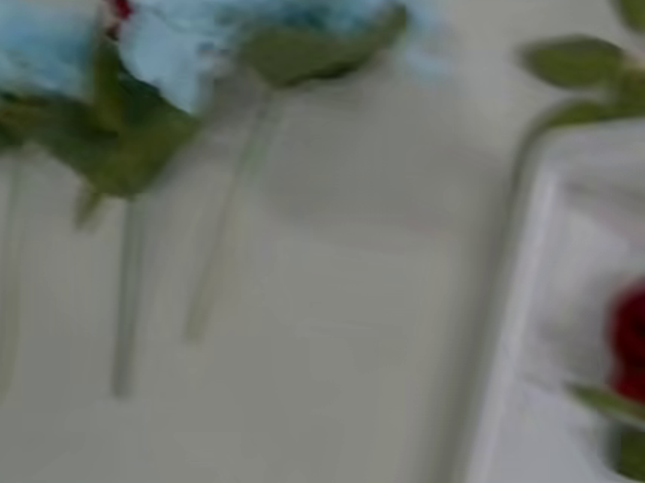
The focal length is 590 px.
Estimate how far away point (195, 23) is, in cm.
29.5
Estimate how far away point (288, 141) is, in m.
0.399
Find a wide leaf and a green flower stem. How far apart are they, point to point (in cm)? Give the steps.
Wide leaf: pixel (570, 59), depth ≈ 35.6 cm
Green flower stem: pixel (204, 292), depth ≈ 42.2 cm
Gap across the image ≈ 27.4 cm
Depth gap = 42.2 - 35.6 = 6.6 cm
Total distance = √(gap across the image² + depth gap²) = √(27.4² + 6.6²) = 28.2 cm
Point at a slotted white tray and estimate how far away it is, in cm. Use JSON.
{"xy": [578, 222], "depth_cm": 36.0}
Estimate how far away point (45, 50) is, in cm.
35.7
